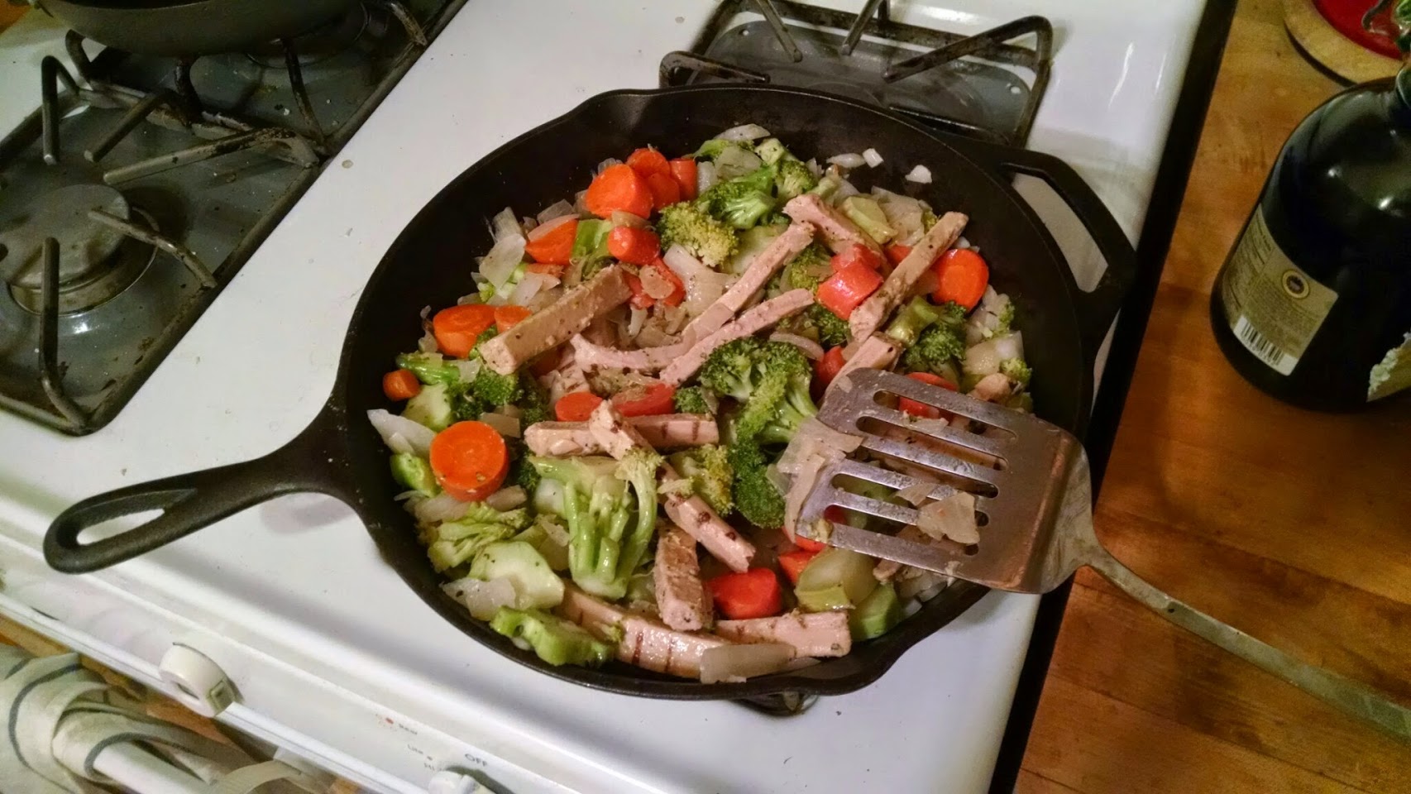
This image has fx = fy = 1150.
| width of the cooked vegetable mix in scene (centimeters) | 29 |
| physical length of the slotted spatula head (centimeters) | 12 |
| max-extent winner the pot handle at 199,499 vs the chopped onion piece at 743,662 | pot handle |
